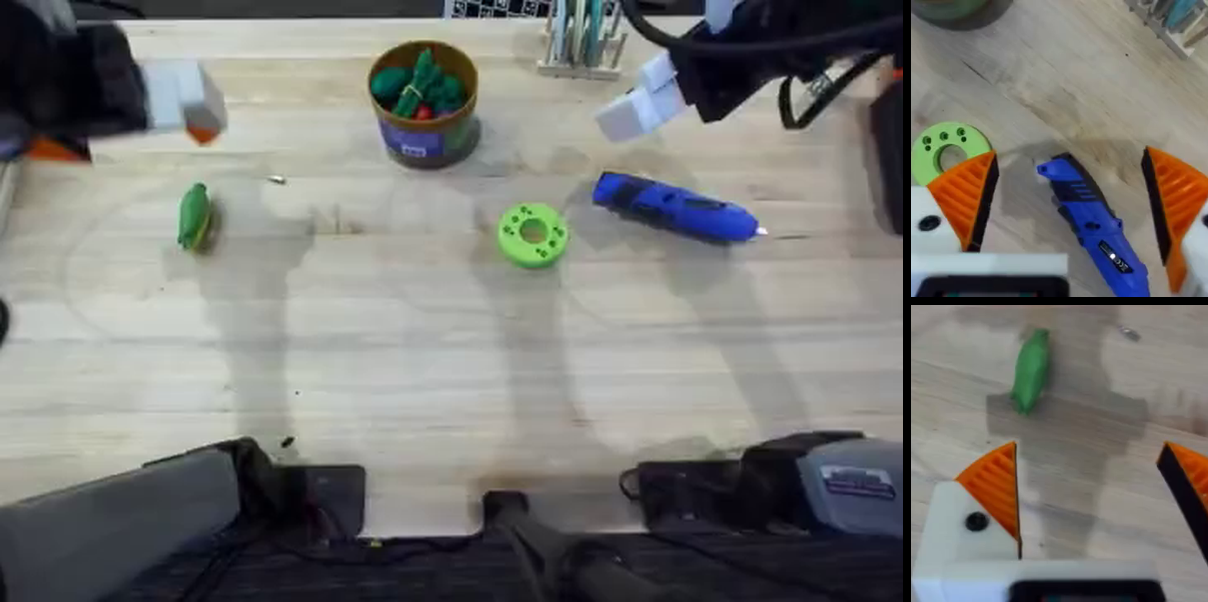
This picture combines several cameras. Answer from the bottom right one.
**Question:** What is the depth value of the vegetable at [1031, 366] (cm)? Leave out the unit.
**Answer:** 32.3

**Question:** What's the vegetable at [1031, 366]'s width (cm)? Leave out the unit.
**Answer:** 3.9

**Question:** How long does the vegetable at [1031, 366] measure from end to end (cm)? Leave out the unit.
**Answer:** 9.7

